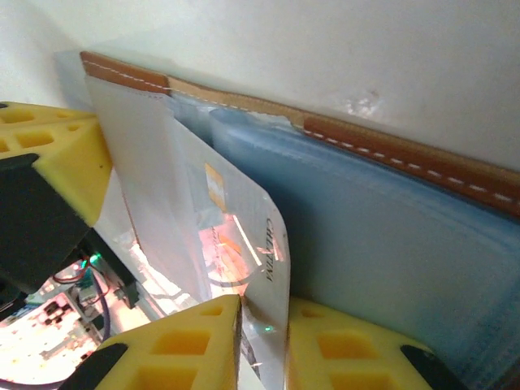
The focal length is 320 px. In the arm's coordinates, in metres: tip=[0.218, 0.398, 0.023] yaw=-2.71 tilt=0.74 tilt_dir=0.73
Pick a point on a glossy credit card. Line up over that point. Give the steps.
Glossy credit card: pixel (244, 231)
Going straight down, the gripper lands at: (263, 309)
Offset right in the image ≈ -0.006 m
Offset up in the image ≈ 0.027 m
Image right, in the arm's axes = (cos(yaw), sin(yaw)) = (cos(-2.71), sin(-2.71)) = (-0.908, -0.418)
Image up, in the arm's axes = (-sin(yaw), cos(yaw)) = (0.418, -0.908)
Move = offset right * image right + offset up * image up = -0.006 * (-0.908, -0.418) + 0.027 * (0.418, -0.908) = (0.017, -0.022) m
Target = tip + move = (0.218, 0.398) + (0.017, -0.022) = (0.235, 0.376) m
Distance to move = sqrt(0.017^2 + (-0.022)^2) = 0.028 m
Lined up before moving (within 0.02 m)? 0.028 >= 0.02, so no
